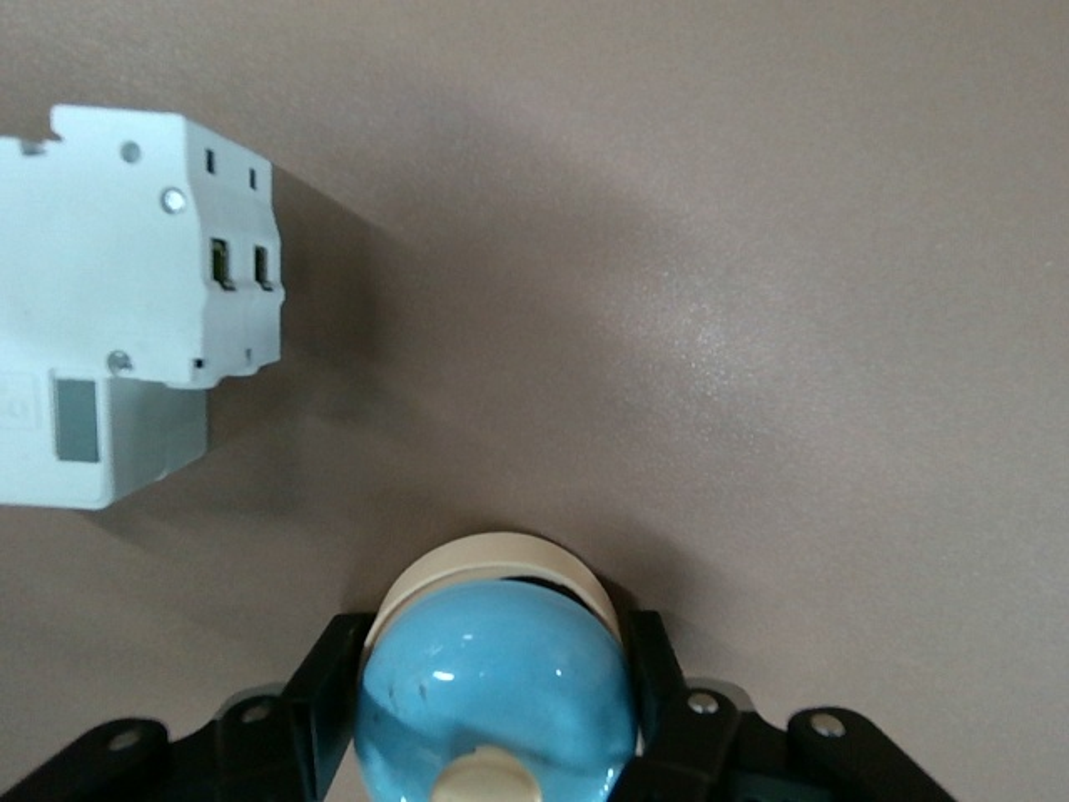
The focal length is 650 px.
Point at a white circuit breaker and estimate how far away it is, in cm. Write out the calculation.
Pixel: (142, 293)
Edge pixels: (141, 112), (141, 485)
Size in pixels = 485 − 112 = 373 px
Real size ≈ 6.5 cm
Distance = focal length × real size ÷ size in pixels = 650 × 6.5 ÷ 373 = 11.3 cm
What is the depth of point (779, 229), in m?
0.136
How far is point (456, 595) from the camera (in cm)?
12.8
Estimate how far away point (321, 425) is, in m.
0.143
